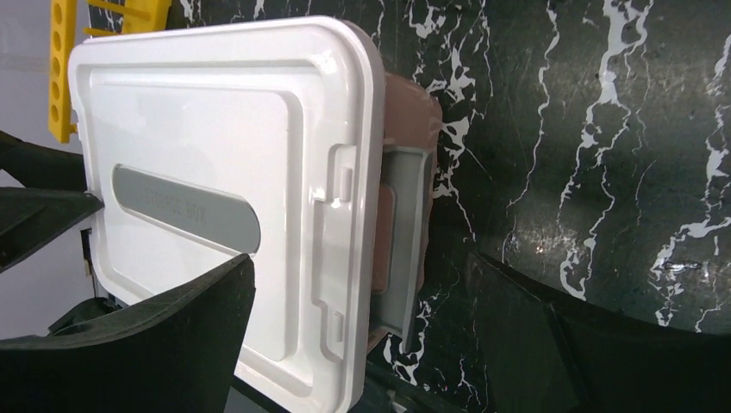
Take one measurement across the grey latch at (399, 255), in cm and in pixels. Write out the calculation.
Actual size ≈ 10.2 cm
Opposite edges: (393, 332), (408, 148)
Size in pixels = √((408 - 393)² + (332 - 148)²) = 185 px
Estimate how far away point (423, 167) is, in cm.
18.9
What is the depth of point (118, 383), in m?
0.066
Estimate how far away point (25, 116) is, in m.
0.613
